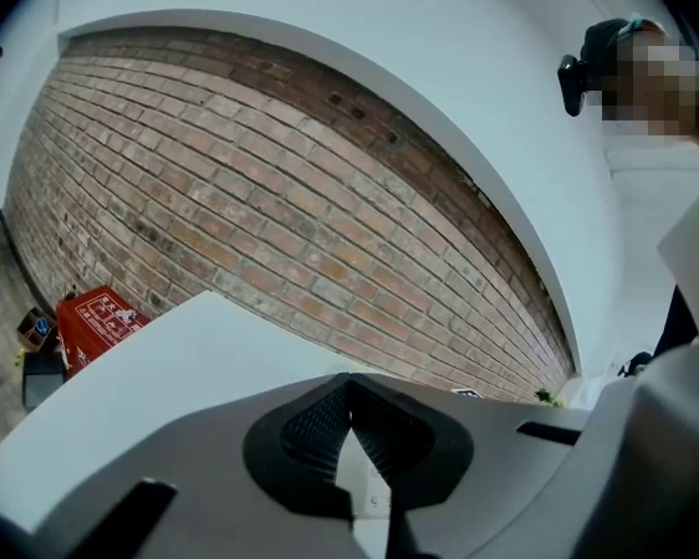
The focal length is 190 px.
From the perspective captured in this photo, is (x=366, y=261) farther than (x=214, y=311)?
Yes

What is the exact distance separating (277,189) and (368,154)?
0.832 feet

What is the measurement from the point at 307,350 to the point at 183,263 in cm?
41.6

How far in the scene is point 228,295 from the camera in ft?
1.478

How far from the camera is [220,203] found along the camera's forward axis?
401 mm

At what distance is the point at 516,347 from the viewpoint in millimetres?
745

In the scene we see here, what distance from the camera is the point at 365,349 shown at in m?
0.565

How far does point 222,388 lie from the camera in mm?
240

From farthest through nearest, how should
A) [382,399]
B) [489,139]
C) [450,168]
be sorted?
[450,168] → [489,139] → [382,399]

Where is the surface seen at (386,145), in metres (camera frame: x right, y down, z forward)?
(0.101, -0.365, 0.447)

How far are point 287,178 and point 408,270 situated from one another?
41.2cm

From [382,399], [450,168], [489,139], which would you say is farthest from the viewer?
[450,168]

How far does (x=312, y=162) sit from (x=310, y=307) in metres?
0.383

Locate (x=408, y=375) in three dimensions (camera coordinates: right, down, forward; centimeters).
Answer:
(21.7, 35.3, 62.6)

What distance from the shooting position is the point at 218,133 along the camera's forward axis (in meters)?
0.356

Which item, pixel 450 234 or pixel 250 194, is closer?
pixel 250 194

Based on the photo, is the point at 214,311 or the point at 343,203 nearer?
the point at 214,311

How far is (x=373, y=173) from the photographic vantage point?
459 millimetres

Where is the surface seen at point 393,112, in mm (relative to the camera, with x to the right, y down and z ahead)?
(126, -476, 425)

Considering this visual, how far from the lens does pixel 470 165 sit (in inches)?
16.61

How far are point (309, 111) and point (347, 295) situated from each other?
51.2cm

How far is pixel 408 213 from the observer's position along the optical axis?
0.501m

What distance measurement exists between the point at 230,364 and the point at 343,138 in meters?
0.579
